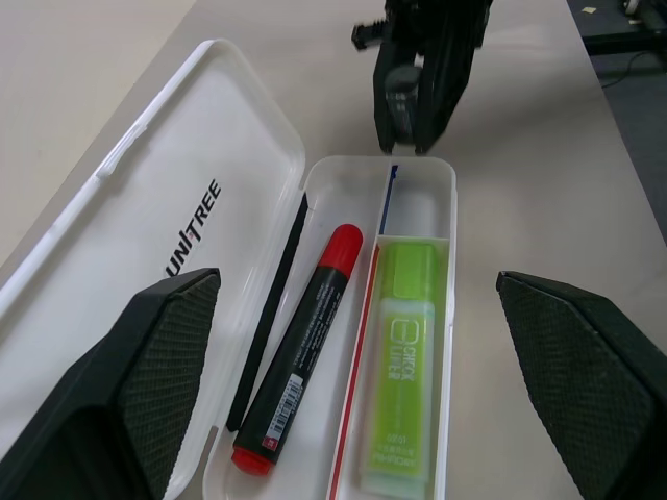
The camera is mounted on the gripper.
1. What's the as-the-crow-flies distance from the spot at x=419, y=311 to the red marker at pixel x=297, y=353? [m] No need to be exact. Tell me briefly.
They're about 0.06 m apart.
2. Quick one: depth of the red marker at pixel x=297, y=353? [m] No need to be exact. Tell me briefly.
That's 0.18 m.
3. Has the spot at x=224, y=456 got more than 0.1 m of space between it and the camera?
yes
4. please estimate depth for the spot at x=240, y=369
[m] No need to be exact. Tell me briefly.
That's 0.18 m.
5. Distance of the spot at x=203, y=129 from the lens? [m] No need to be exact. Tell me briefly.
0.19 m from the camera.
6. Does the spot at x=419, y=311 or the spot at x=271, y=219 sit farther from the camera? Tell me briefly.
The spot at x=271, y=219, by depth.
